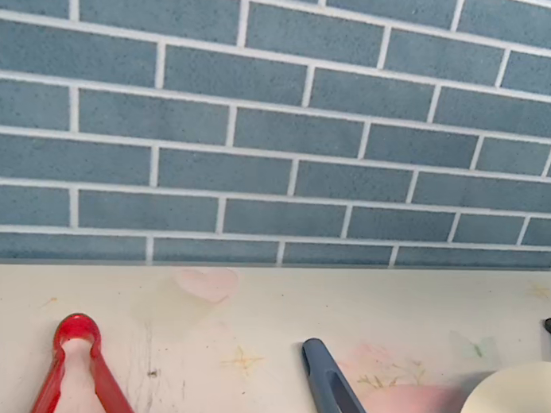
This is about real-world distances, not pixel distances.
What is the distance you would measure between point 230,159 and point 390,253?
197 mm

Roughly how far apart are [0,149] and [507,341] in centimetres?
43.4

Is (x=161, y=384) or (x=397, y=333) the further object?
(x=397, y=333)

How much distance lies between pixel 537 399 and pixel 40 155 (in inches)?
16.06

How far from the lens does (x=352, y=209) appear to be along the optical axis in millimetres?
524

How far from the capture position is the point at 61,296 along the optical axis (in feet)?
1.360

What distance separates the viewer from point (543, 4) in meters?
0.467

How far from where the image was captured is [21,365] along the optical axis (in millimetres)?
355

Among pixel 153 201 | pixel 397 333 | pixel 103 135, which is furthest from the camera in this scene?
pixel 153 201

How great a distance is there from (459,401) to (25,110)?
38.2 cm

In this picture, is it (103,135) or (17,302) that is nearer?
(17,302)

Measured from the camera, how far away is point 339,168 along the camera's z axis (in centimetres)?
50.2

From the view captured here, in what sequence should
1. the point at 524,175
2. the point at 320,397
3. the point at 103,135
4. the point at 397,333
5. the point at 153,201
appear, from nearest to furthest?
the point at 320,397
the point at 397,333
the point at 103,135
the point at 153,201
the point at 524,175

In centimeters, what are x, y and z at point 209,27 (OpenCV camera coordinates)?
(-5.0, -13.3, 43.0)

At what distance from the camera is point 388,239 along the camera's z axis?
1.792 ft

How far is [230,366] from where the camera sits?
0.374 m

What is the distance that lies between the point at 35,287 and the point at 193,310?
115 millimetres

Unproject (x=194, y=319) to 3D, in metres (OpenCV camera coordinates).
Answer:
(-0.057, 0.078, 0.409)

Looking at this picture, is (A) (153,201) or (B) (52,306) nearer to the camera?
(B) (52,306)

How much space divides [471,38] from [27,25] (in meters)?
0.363

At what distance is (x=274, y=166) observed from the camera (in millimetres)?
491

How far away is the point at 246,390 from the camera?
0.357m

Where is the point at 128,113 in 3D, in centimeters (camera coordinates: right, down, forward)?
(-11.5, -7.0, 44.8)
